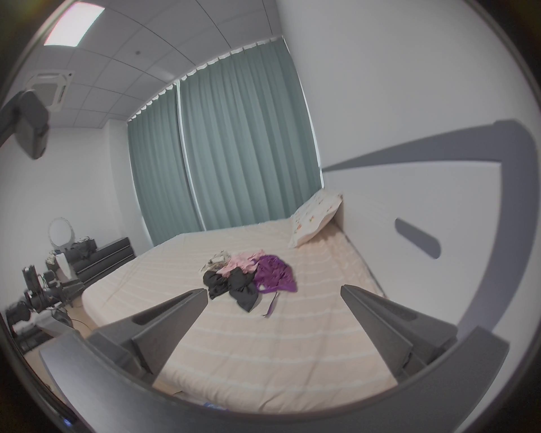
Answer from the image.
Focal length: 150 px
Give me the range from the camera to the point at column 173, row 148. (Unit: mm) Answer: 1930 mm
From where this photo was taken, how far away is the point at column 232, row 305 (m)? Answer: 0.516 m
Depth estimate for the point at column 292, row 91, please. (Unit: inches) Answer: 57.1 in
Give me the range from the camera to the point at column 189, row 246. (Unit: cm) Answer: 132.0 cm
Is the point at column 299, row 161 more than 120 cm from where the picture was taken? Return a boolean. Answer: True
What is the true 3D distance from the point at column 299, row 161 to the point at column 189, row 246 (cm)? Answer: 155.3 cm
